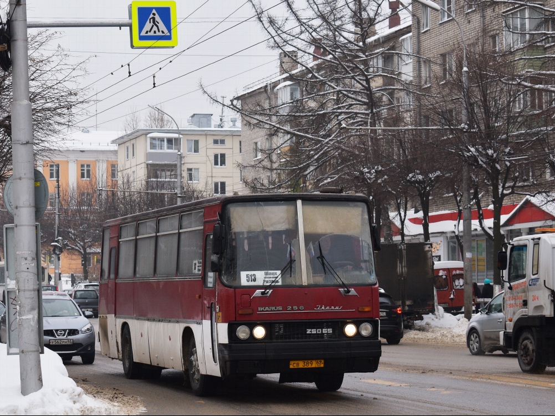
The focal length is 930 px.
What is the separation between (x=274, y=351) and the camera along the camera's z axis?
37.4 feet

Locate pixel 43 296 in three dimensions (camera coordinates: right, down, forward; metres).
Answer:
(-5.63, 2.14, 22.29)

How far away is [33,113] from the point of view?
73.3 ft

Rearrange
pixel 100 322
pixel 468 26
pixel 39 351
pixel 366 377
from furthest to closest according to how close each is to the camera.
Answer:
pixel 468 26 > pixel 100 322 > pixel 366 377 > pixel 39 351

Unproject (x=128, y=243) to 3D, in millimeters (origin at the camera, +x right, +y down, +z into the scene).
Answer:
(-2645, 629, 16403)

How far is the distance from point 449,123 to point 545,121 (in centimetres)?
275

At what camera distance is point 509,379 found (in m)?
14.2

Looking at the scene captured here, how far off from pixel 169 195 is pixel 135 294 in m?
47.9

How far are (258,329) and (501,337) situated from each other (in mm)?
7215

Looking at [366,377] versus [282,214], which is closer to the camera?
[282,214]

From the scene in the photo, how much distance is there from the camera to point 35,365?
10862mm

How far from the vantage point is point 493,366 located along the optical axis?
17359 millimetres

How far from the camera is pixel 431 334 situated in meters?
28.8

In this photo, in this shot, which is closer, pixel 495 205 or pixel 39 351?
pixel 39 351

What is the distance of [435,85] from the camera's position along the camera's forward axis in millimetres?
36954

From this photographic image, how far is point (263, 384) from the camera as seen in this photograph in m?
14.4

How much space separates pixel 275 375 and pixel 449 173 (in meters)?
17.6

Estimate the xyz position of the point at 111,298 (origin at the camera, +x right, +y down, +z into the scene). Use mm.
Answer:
(-3097, 1694, 17337)

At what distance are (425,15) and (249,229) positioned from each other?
3815 cm

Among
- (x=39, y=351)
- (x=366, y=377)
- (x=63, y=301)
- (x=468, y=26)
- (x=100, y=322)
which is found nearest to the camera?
(x=39, y=351)

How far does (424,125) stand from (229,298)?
22.8 metres

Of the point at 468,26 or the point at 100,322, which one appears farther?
the point at 468,26

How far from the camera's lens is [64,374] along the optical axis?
12830 millimetres
